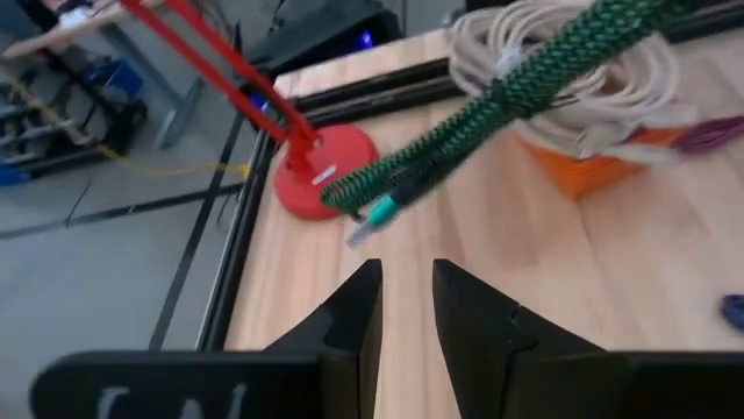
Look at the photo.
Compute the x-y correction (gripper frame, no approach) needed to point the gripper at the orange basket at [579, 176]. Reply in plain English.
Shift 17.5 cm to the right and 3.0 cm down.

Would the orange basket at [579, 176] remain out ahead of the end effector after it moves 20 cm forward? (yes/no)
yes

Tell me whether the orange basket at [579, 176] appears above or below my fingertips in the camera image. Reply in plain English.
In the camera image, the orange basket at [579, 176] is above the fingertips.

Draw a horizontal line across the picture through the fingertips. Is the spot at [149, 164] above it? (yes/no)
Yes.

